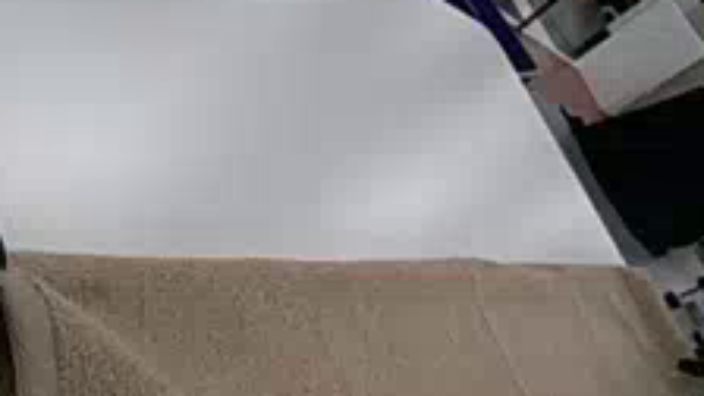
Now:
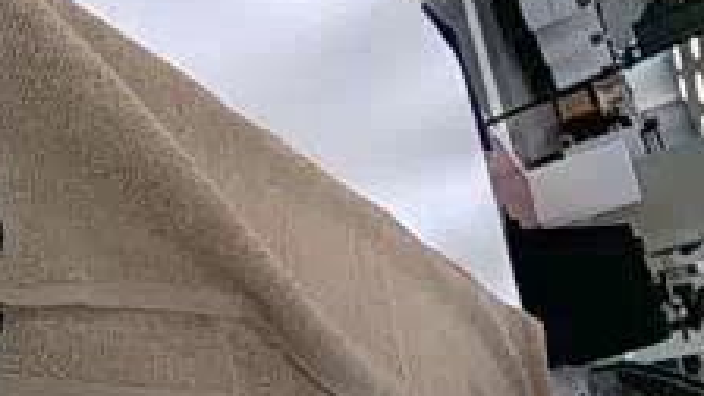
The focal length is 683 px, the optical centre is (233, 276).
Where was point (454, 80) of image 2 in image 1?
[493, 57]
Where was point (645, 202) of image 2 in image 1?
out of view
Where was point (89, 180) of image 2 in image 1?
out of view
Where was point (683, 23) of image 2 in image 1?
out of view
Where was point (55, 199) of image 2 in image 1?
out of view
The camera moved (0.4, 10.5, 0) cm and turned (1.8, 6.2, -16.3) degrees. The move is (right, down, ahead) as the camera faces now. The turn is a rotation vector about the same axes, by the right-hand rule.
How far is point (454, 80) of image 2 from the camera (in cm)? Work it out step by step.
Match in image 1: (493, 57)
Lens distortion: small
Corrected for the turn = (493, 57) rotated by (-1.8, -6.2, 16.3) degrees = (456, 156)
Parallax in y = 156 − 80 = 76 px
Pixels from centre = 156 − 276 = -120 px
Depth = (focal length × move down − pixels from centre × move ahead) ÷ parallax = (683 × 10.5 − (-120) × 0) ÷ 76 = (7171.5 − 0) ÷ 76 = 7171.5 ÷ 76 = 94.4 cm
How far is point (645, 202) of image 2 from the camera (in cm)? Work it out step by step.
Match in image 1: out of view, so can't triangulate
Depth ≈ 636.2 cm
